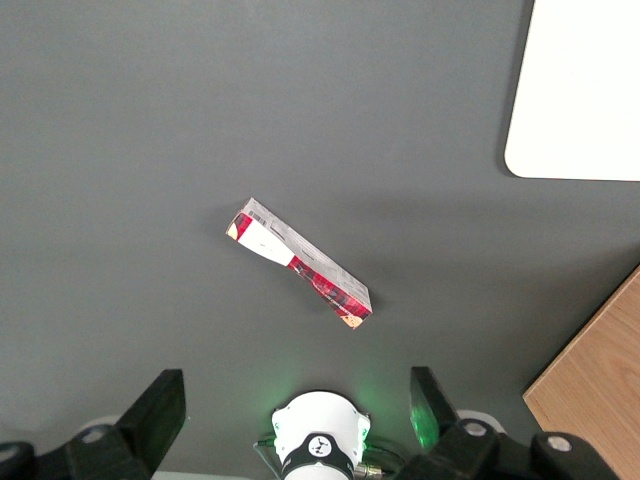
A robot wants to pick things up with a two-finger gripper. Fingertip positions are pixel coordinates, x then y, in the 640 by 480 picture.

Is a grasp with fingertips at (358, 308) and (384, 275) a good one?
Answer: No

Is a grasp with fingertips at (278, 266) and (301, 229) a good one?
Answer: Yes

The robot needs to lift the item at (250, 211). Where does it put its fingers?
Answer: [[307, 290], [331, 254]]

